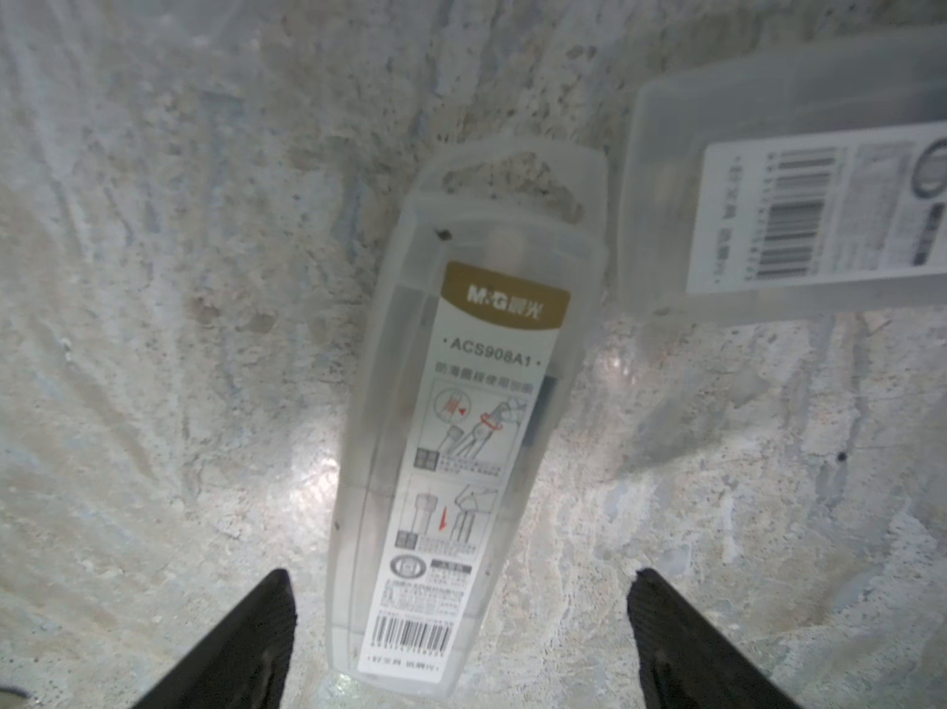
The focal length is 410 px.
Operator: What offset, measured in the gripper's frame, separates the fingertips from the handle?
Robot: Right: 2.6 centimetres, up: 8.4 centimetres, forward: 3.5 centimetres.
